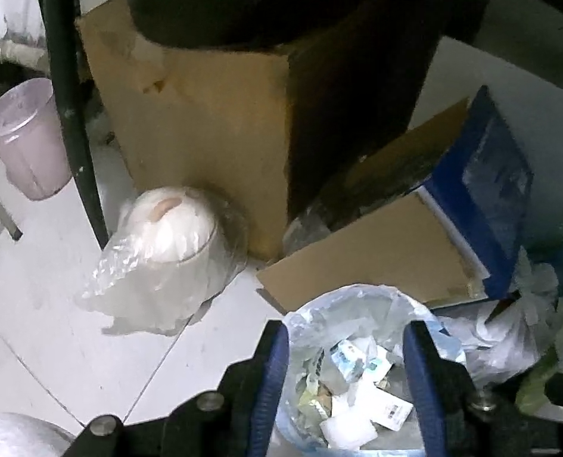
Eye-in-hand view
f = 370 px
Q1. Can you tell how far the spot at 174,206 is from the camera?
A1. 60.3 cm

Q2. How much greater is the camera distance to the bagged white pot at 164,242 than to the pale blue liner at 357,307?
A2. 10.2 cm

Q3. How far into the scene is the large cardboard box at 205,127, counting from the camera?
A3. 54.5 cm

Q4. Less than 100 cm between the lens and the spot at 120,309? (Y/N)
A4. Y

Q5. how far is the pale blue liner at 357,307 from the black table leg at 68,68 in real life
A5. 52.9 cm

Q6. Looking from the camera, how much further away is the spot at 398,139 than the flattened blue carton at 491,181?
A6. 23.0 cm

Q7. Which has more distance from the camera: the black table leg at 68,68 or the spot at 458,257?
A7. the black table leg at 68,68

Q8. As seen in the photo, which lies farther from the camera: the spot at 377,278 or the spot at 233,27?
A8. the spot at 377,278

